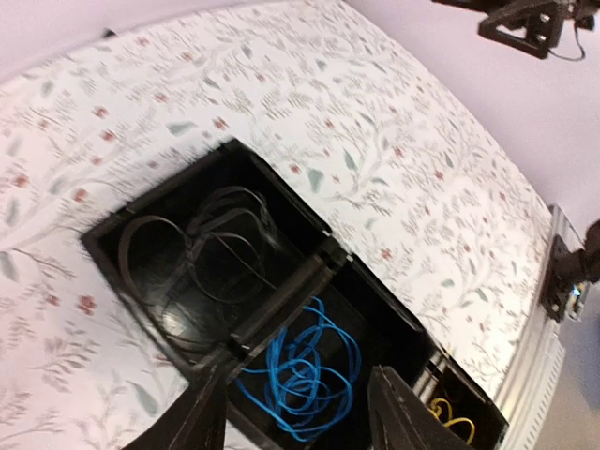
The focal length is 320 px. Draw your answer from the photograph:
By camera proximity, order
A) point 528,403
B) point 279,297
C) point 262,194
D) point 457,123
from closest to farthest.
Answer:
point 279,297 < point 262,194 < point 528,403 < point 457,123

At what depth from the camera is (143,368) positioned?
0.707 ft

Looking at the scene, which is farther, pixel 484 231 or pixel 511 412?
pixel 484 231

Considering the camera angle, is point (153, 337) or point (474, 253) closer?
point (153, 337)

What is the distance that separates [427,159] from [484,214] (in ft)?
0.415

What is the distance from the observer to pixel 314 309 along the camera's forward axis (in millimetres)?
272

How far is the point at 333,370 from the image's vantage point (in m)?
0.260

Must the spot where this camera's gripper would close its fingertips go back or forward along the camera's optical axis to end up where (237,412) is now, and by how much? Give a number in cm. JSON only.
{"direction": "forward", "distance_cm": 6.7}

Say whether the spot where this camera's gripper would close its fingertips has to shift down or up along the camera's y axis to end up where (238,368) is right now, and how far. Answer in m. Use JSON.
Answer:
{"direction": "down", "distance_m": 0.035}

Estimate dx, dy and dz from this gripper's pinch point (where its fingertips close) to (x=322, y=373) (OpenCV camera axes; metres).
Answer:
(0.022, 0.082, 0.165)

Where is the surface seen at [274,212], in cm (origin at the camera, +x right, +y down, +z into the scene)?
(-2.1, -0.8, 29.6)

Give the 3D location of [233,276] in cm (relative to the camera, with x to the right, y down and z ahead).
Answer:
(-5.5, 4.8, 26.9)

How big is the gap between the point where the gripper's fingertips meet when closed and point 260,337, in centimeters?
9.5

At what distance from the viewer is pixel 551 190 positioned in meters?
0.572

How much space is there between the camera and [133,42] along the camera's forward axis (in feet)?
1.180

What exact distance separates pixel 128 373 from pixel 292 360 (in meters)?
0.137

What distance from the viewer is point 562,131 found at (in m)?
0.489

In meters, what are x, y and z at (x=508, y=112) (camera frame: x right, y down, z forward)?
(0.456, -0.234, 0.560)

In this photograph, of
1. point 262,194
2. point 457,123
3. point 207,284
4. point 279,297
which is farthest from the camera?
point 457,123

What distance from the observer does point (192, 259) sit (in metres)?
0.261

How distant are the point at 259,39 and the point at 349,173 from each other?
0.265 m

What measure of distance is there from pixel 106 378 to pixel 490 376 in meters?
0.415

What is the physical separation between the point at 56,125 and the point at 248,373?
1.062 ft

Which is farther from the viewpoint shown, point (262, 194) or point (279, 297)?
point (262, 194)

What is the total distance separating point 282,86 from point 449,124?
315mm

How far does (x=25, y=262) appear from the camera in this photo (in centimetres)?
21.1

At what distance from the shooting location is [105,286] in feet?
0.762
